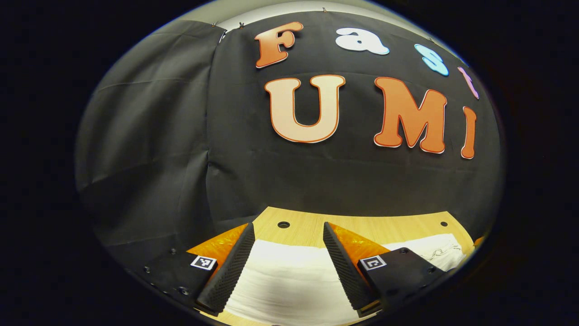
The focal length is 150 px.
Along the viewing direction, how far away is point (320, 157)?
57.5 cm from the camera.
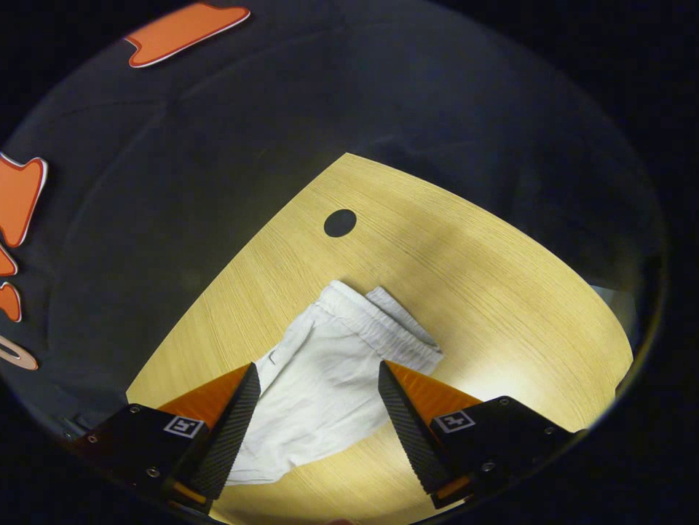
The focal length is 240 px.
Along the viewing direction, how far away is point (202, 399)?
7.7 cm from the camera.
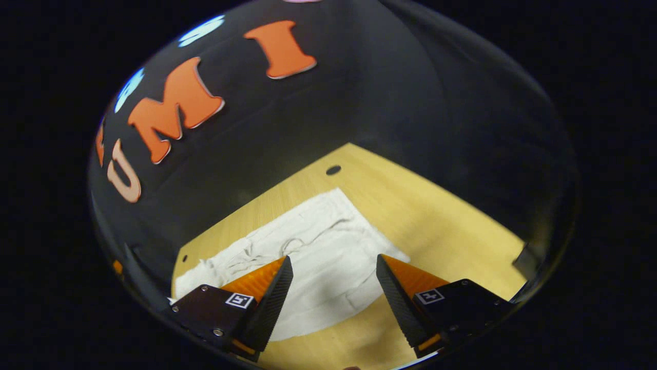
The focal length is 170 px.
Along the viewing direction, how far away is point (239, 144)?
50.4 cm from the camera.
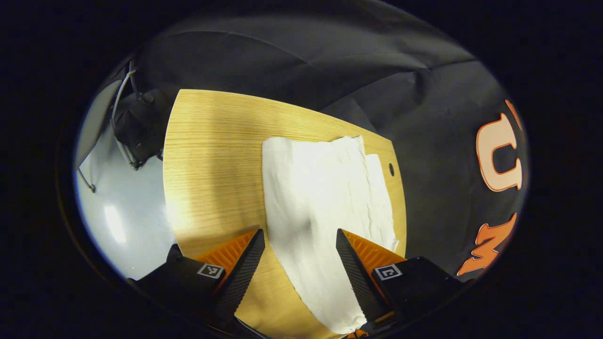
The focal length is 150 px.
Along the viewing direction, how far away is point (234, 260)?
8.8 cm from the camera.
